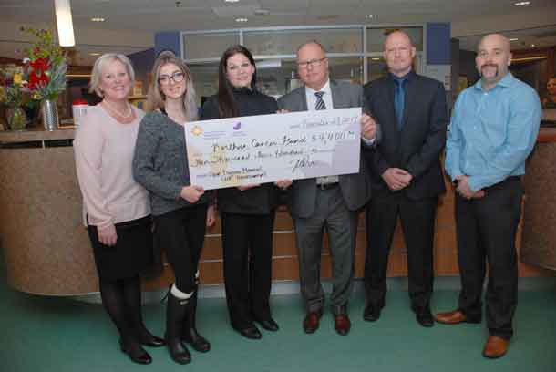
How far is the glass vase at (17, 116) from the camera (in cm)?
319.9
